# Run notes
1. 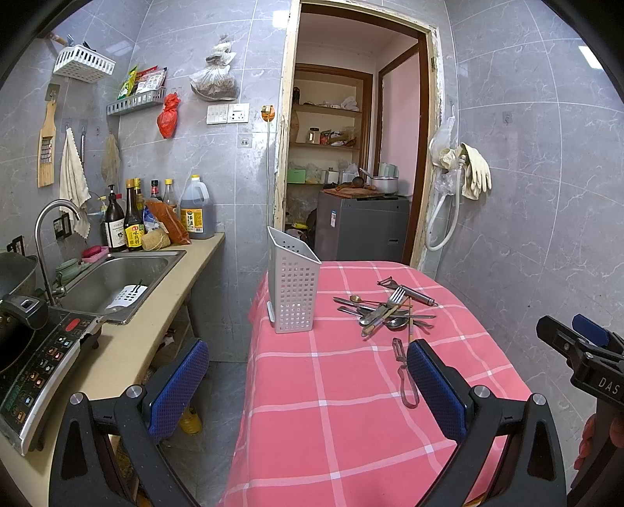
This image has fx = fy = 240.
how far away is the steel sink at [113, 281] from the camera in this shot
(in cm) 65.2 cm.
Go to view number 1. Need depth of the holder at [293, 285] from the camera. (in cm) 38.6 cm.
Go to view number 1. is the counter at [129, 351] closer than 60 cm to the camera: Yes.
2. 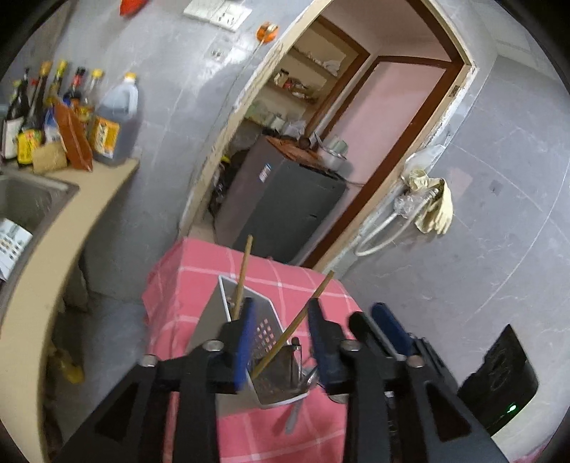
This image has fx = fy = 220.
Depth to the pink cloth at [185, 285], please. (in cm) 34.3 cm.
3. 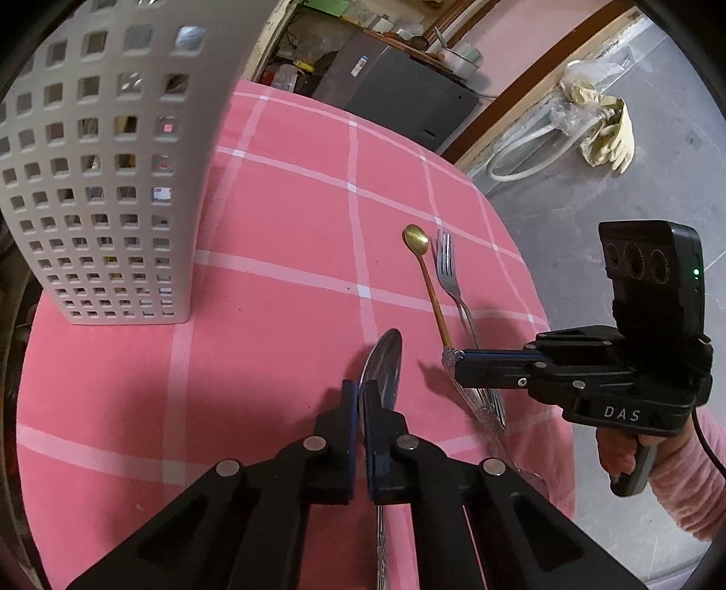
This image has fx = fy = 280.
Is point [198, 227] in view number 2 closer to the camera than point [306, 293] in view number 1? No.
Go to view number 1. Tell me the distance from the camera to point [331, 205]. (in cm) 149.3 cm.
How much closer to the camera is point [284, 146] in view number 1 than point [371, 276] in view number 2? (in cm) 14.9 cm.
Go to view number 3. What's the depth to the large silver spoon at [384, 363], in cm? 14.5 cm.
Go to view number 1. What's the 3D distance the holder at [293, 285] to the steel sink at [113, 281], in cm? 72.4 cm.
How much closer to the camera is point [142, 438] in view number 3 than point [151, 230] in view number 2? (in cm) 61.6 cm.
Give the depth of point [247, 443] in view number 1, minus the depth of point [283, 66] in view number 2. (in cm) -120.0 cm.
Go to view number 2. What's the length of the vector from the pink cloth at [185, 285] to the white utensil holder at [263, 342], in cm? 18.8 cm.
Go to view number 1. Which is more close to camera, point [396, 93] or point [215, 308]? Point [215, 308].
